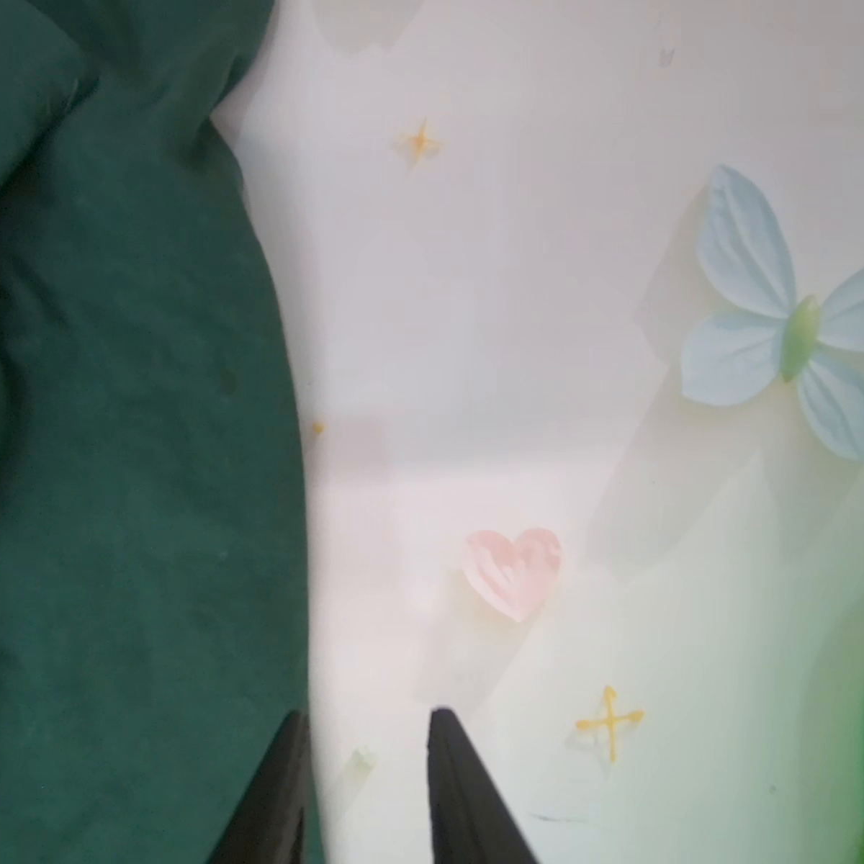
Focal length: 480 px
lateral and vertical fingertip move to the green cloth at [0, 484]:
12.4 cm left and 0.7 cm up
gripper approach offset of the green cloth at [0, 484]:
7.5 cm
